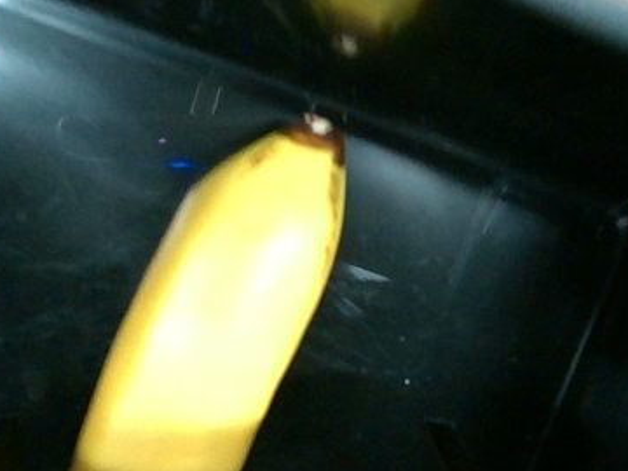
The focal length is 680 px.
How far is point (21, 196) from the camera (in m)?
0.165
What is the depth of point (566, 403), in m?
0.180
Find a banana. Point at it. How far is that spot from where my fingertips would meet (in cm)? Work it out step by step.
Where the fingertips would meet: pixel (219, 458), depth ≈ 16.4 cm
Banana: pixel (224, 335), depth ≈ 13.1 cm
Forward = object depth - fingertip depth = 13.1 - 16.4 = -3.3 cm
Right of the fingertips ≈ 0.3 cm
Down from the fingertips ≈ -3.7 cm
Distance = √(forward² + right² + down²) = √((-3.3)² + 0.3² + (-3.7)²) = 5.0 cm
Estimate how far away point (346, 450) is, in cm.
17.8
